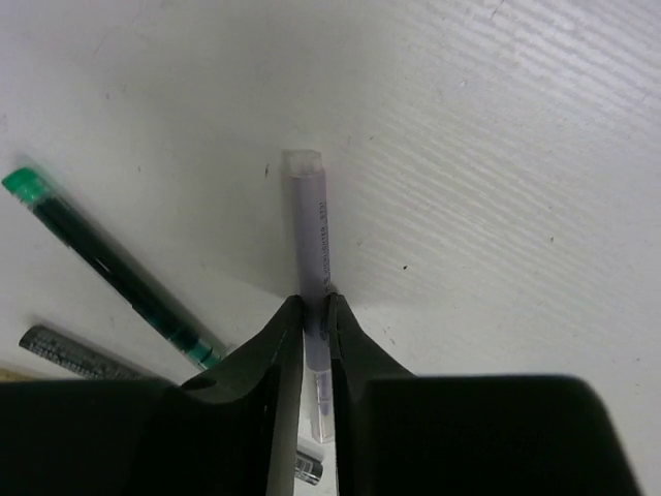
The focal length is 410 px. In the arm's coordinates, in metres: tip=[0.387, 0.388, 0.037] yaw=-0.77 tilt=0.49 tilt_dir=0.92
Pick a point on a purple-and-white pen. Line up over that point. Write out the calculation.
Purple-and-white pen: pixel (306, 169)
Where the gripper would land: (318, 303)
Gap right in the picture: about -0.001 m
Gap up in the picture: about 0.049 m
Picture right, in the arm's axes = (cos(yaw), sin(yaw)) = (cos(-0.77), sin(-0.77)) = (0.718, -0.696)
Picture up, in the arm's axes = (-sin(yaw), cos(yaw)) = (0.696, 0.718)
Move = gap right * picture right + gap up * picture up = -0.001 * (0.718, -0.696) + 0.049 * (0.696, 0.718) = (0.033, 0.036) m
New position = tip + move = (0.387, 0.388) + (0.033, 0.036) = (0.420, 0.424) m
Length of the move = sqrt(0.033^2 + 0.036^2) = 0.049 m
Lined up before moving (within 0.02 m)? 0.049 >= 0.02, so no
